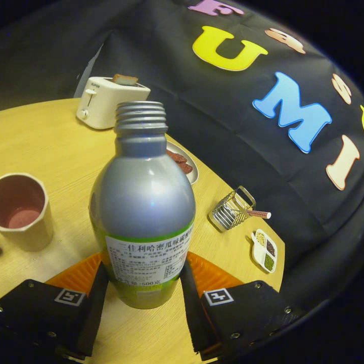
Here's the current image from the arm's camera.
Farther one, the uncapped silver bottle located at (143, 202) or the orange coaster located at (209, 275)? the orange coaster
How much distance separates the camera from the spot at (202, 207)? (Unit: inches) about 17.2 inches
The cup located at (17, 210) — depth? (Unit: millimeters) about 157 millimeters
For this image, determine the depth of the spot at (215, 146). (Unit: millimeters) about 695 millimeters
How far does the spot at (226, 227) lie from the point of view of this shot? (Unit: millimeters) about 395 millimeters
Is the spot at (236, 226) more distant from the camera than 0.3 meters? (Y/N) Y
